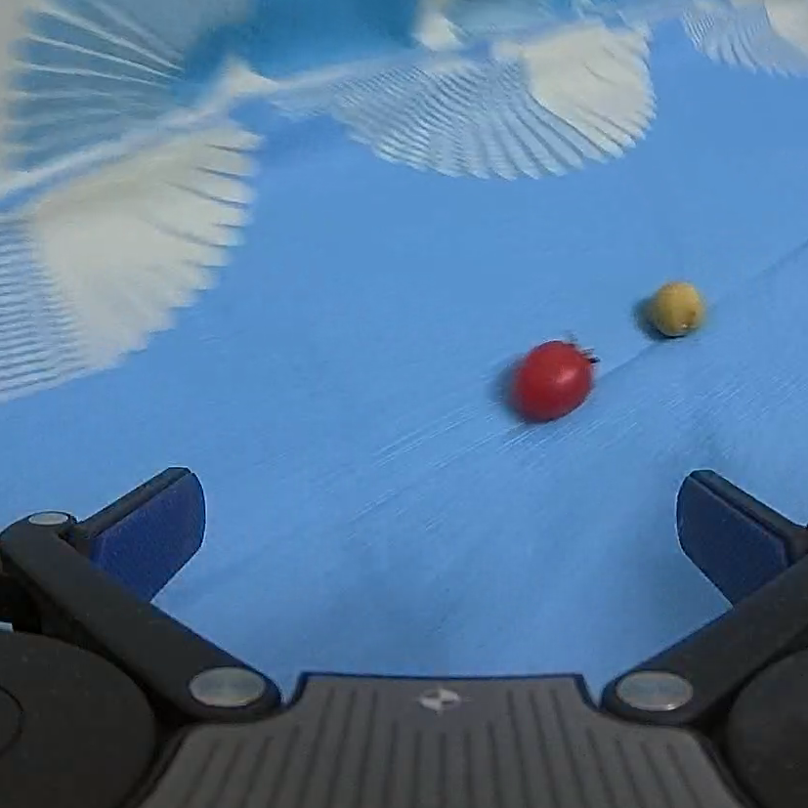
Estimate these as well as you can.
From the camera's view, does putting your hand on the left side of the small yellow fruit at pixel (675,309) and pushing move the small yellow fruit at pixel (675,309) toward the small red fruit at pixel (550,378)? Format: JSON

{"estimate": "no"}

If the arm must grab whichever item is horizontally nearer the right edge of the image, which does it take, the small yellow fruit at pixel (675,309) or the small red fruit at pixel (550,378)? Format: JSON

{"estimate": "the small yellow fruit"}

